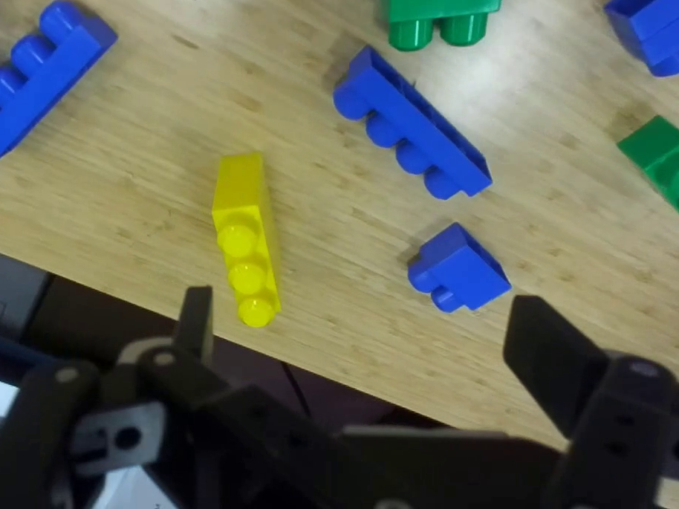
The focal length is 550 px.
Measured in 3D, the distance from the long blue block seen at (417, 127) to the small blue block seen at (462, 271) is 13.5 cm.
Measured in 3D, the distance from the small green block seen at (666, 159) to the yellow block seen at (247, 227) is 28.1 cm.
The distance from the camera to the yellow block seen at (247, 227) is 34.1 cm.
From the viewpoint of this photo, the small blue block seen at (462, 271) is 42.9 cm away.
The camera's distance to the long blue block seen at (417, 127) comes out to 35.4 cm.
